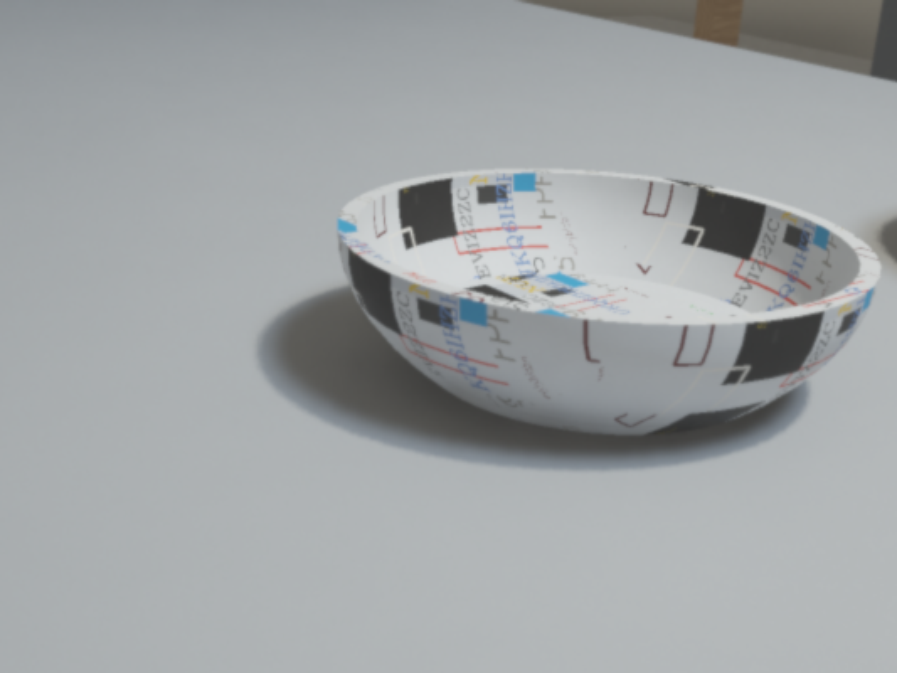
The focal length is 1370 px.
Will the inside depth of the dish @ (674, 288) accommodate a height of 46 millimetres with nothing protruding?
nope
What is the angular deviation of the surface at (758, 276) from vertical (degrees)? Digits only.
34
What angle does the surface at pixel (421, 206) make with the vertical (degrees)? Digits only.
12
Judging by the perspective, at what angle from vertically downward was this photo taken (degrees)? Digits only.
70
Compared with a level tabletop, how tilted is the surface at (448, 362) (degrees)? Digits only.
56
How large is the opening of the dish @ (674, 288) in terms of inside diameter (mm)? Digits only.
103
